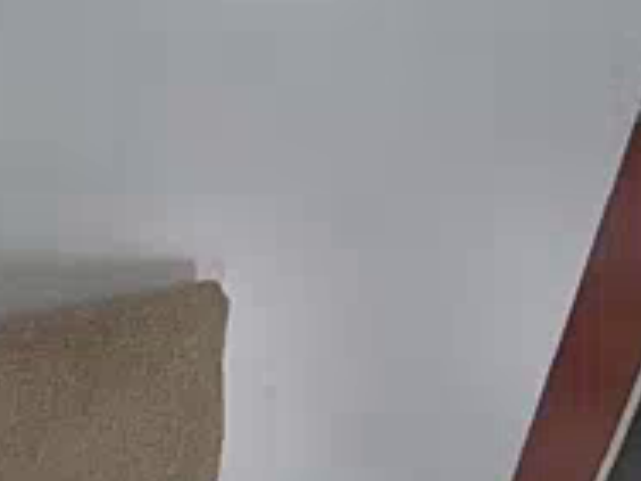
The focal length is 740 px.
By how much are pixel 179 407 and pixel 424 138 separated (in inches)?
7.48

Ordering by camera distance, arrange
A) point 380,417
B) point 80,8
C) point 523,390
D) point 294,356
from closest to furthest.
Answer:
point 80,8 → point 294,356 → point 380,417 → point 523,390

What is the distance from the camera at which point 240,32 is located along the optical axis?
301 mm

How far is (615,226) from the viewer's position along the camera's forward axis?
268.3cm

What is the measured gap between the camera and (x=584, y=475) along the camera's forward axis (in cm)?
311.1

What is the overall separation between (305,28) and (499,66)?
143 mm

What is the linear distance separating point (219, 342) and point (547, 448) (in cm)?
294.1

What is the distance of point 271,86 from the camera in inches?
12.65

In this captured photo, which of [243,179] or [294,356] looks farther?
[294,356]

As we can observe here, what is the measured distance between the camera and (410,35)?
0.369 m

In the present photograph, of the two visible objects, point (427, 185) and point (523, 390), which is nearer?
point (427, 185)

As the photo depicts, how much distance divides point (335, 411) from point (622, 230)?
2479 millimetres

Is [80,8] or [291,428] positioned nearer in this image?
[80,8]

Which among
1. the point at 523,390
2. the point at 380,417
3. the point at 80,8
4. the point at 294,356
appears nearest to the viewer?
the point at 80,8

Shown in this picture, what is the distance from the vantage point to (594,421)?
3057 millimetres

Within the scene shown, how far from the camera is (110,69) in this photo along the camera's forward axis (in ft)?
0.875

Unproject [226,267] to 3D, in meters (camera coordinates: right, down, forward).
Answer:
(-0.044, 0.013, 0.339)

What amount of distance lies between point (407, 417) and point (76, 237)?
0.282m

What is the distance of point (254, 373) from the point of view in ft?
1.232

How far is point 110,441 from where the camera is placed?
29.4 centimetres

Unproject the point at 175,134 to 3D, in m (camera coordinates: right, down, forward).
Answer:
(-0.059, -0.043, 0.296)

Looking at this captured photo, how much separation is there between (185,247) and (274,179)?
0.173 feet

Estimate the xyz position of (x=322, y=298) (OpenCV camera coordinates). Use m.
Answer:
(-0.001, 0.030, 0.392)
